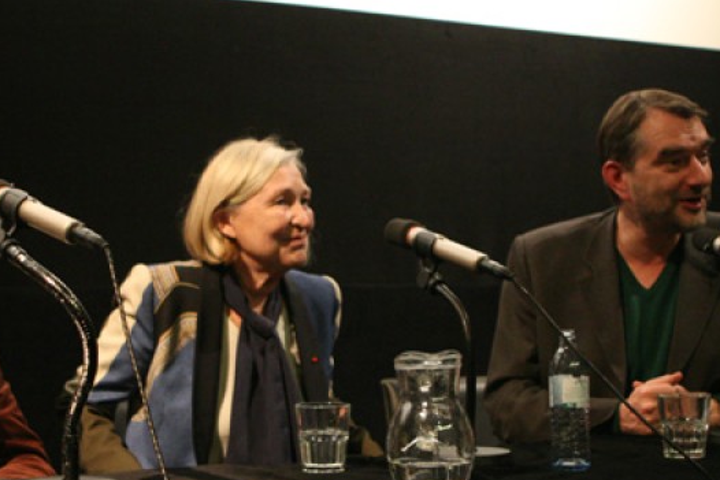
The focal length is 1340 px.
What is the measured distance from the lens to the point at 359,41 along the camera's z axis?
13.2ft

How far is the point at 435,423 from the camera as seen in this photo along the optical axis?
6.59ft

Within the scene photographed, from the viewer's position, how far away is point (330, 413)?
86.0 inches

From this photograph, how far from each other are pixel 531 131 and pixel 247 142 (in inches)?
60.8

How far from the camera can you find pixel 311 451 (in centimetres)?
217

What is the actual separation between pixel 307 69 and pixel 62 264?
37.4 inches

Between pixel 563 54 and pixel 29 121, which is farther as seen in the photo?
pixel 563 54

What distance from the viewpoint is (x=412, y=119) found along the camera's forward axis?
414 centimetres

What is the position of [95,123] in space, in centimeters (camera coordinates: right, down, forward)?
(-71, -31, 356)

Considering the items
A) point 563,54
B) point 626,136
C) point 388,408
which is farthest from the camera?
point 563,54

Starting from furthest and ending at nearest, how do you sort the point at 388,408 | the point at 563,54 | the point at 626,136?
the point at 563,54 → the point at 626,136 → the point at 388,408

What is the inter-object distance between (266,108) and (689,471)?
2.00 metres

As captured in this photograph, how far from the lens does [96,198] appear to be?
3562mm

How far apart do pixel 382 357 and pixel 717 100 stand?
5.78 feet

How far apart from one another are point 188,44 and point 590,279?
1.31 meters

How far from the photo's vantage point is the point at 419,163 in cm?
415

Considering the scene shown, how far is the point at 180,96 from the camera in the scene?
370 centimetres

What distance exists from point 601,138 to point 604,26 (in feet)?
4.26

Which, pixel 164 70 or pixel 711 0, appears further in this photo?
pixel 711 0

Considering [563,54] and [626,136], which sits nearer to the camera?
[626,136]

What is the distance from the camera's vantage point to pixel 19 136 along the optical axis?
11.3ft

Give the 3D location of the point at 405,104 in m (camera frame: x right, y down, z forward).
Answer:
(0.14, -0.42, 4.13)

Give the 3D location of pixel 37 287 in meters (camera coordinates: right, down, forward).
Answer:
(-0.82, 0.12, 3.36)
